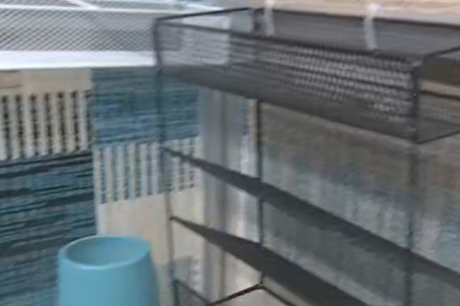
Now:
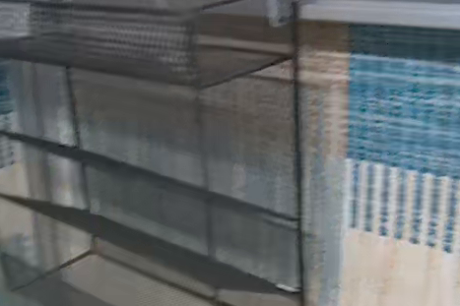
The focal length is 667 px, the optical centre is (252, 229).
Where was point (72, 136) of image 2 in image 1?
[254, 166]
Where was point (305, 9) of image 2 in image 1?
out of view
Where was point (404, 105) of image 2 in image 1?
out of view
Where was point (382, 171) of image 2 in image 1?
out of view
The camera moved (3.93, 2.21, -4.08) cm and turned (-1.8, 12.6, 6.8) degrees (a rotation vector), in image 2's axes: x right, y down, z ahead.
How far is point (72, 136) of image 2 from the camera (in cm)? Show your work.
In image 1: (254, 166)
Lens distortion: small, but non-square pixels can throw off triangulation
Estimated depth ~ 79.4 cm
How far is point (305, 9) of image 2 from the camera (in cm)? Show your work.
In image 1: out of view, so can't triangulate
Estimated depth ~ 52.2 cm
